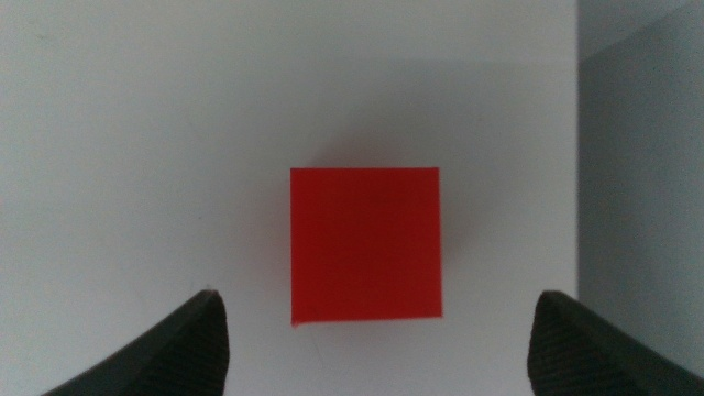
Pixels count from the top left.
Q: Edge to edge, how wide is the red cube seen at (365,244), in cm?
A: Just about 4.6 centimetres.
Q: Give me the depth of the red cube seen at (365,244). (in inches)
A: I'd estimate 6.0 inches.
